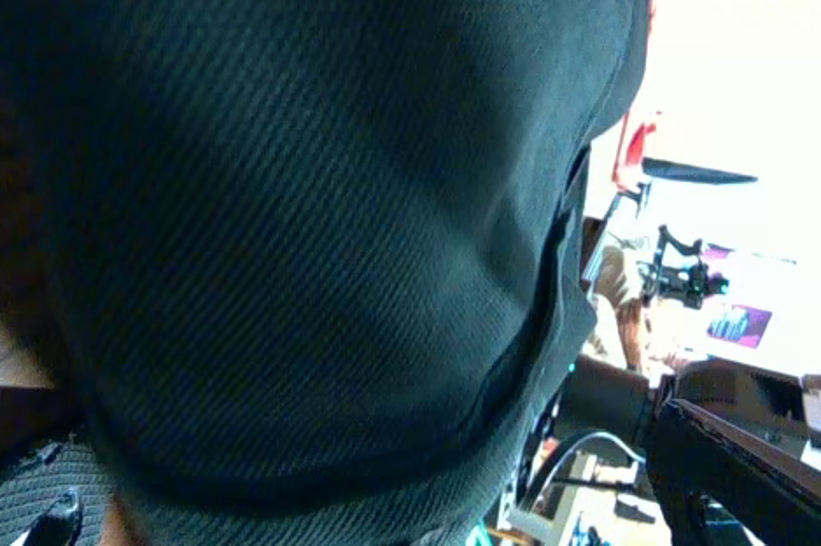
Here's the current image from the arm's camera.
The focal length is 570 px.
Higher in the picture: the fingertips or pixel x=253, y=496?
the fingertips
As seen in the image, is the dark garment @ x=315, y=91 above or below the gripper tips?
above
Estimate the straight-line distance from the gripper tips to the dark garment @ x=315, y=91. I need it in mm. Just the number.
65
